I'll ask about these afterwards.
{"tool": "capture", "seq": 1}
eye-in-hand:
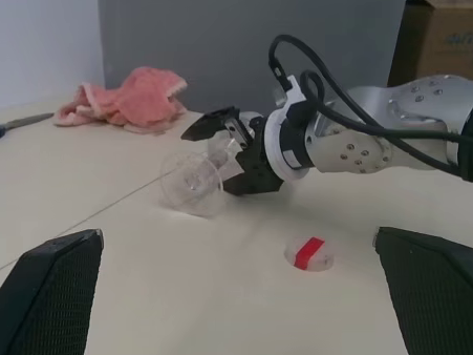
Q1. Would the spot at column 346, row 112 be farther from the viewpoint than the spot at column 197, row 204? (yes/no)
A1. no

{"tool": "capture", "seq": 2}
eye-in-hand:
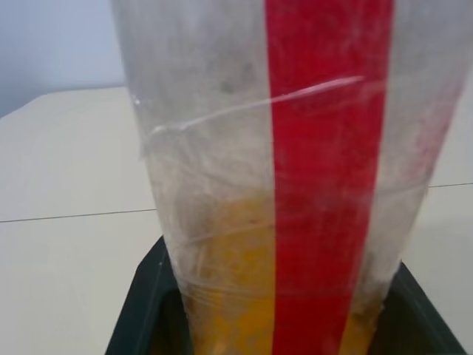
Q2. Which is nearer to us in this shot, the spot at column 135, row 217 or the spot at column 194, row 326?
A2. the spot at column 194, row 326

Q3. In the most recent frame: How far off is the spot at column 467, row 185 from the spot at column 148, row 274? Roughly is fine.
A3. 21 centimetres

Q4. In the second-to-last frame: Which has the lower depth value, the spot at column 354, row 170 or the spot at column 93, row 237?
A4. the spot at column 93, row 237

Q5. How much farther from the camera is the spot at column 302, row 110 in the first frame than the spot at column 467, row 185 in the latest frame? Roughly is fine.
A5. 19 centimetres

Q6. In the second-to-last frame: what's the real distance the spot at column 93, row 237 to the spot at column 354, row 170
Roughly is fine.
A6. 30 centimetres

